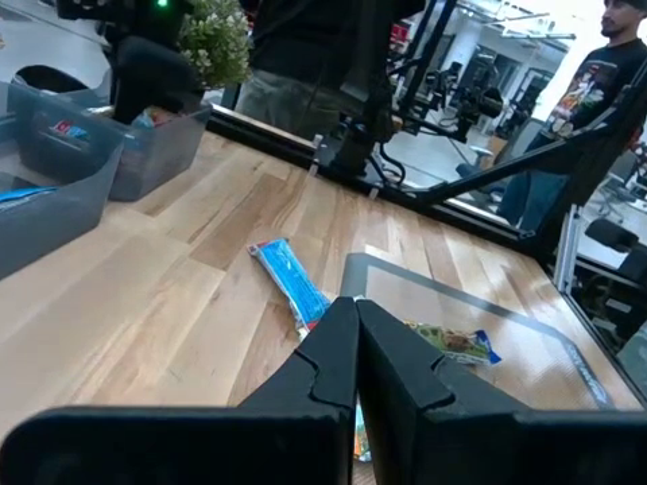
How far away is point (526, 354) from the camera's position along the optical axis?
1.518ft

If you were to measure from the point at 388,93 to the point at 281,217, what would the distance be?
0.290 meters

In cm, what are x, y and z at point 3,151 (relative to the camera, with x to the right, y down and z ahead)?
(-30.3, -8.6, 40.9)

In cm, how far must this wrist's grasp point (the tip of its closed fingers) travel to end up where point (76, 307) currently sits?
26.3

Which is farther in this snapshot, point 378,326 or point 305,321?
point 305,321

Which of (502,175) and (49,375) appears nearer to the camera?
(49,375)

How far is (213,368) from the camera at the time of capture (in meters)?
0.296

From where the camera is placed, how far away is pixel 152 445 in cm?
3.4

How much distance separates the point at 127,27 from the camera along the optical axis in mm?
417

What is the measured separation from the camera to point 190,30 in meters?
0.542

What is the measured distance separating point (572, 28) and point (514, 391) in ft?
12.793

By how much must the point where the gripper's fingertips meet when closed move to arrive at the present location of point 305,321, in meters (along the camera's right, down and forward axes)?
(-0.025, 0.045, 0.249)

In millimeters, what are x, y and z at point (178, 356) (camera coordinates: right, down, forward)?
(-98, 77, 294)

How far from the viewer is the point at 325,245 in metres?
0.521

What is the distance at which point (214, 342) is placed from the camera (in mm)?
316

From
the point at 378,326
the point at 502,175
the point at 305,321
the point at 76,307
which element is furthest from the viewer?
the point at 502,175

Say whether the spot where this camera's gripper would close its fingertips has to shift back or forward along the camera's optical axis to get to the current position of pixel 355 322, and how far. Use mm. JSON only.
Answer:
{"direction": "back", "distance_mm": 21}

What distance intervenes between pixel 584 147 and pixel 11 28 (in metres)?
4.944

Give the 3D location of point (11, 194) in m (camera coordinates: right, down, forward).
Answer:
(-0.243, -0.037, 0.335)

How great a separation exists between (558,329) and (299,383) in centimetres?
57.9

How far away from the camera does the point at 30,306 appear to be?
28.5 centimetres

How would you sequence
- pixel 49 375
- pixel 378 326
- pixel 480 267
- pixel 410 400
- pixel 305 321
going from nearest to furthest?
1. pixel 410 400
2. pixel 378 326
3. pixel 49 375
4. pixel 305 321
5. pixel 480 267

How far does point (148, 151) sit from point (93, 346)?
0.733 ft

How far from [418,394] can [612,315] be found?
34.97 inches

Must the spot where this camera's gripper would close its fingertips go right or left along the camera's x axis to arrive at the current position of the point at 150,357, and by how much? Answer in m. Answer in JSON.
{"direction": "left", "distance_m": 0.124}

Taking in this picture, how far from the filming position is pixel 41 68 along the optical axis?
0.559 meters

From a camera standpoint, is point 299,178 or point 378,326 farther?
point 299,178
